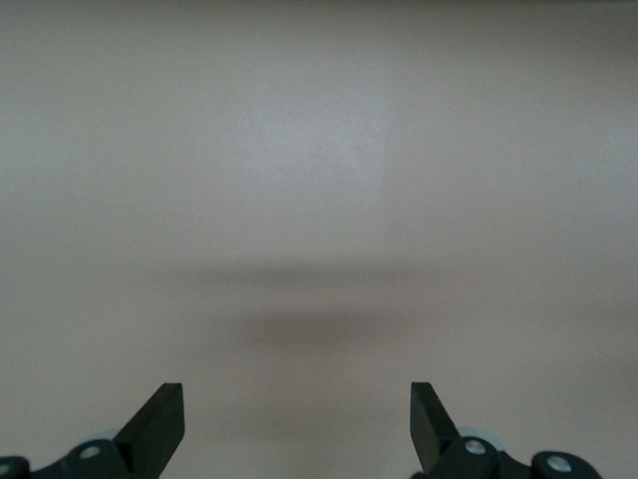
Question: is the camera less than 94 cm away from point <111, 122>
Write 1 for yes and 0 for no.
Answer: 1

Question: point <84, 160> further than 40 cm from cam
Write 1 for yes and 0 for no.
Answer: 1

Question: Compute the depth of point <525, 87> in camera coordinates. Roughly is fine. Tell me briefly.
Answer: 56 cm.

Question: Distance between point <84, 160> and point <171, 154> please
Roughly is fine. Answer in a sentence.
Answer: The distance is about 13 cm.

